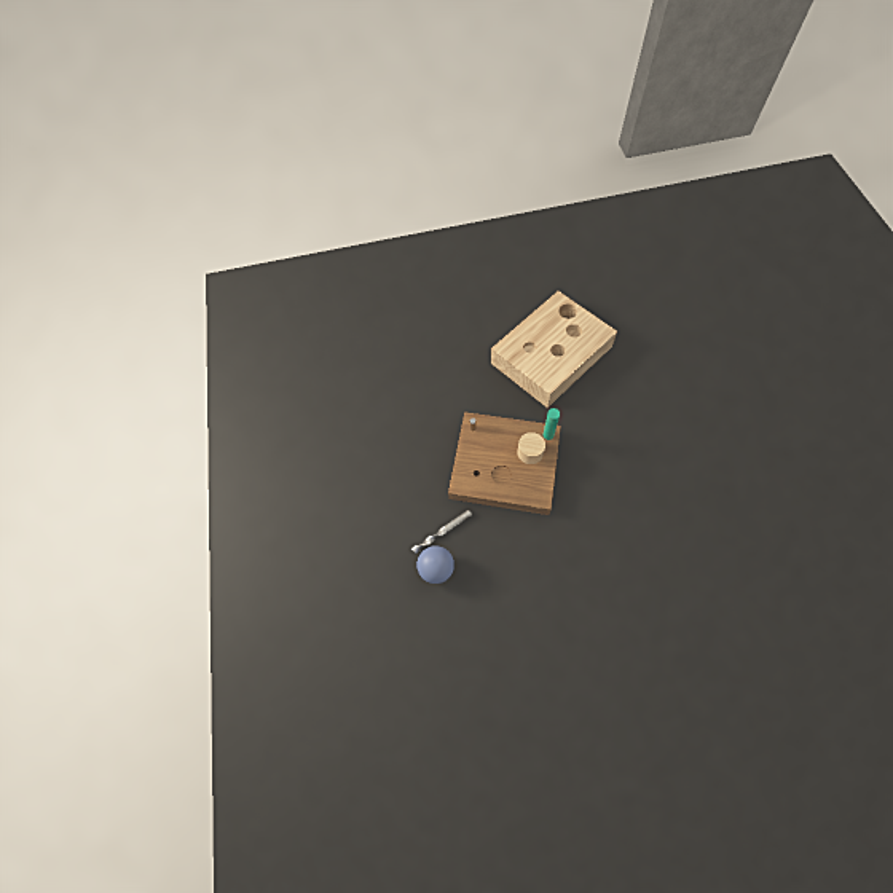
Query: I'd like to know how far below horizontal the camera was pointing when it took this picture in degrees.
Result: 64
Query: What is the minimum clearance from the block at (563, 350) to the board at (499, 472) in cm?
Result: 3.3
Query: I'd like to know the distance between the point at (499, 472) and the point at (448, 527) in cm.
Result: 8.7
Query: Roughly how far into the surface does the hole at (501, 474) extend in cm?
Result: 0.3
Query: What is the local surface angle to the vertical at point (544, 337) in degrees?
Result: 89
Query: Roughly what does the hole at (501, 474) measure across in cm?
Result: 2.3
